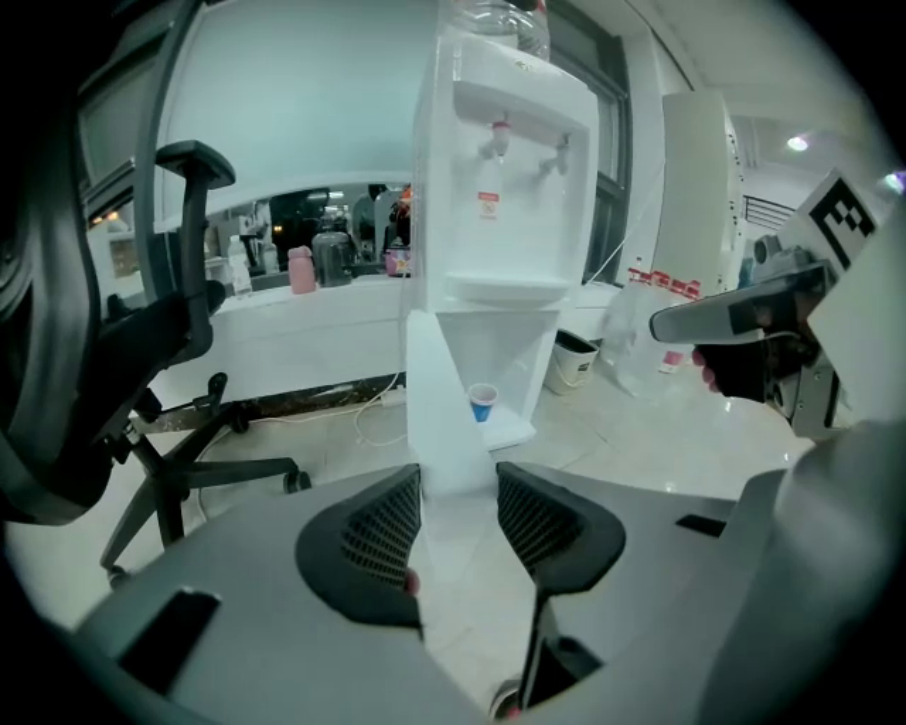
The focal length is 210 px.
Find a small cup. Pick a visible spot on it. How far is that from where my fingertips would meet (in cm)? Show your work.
Where the fingertips would meet: at (467, 459), depth ~ 11.0 cm
Small cup: at (483, 397), depth ~ 54.1 cm
Ahead = object depth - fingertip depth = 54.1 - 11.0 = 43.1 cm
Right of the fingertips ~ 7.0 cm
Down from the fingertips ~ 4.0 cm
Total distance = sqrt(ahead**2 + right**2 + down**2) = sqrt(43.1**2 + 7.0**2 + 4.0**2) = 43.8 cm
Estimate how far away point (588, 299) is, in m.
0.903
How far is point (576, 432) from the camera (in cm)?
60.3
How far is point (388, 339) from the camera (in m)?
0.634
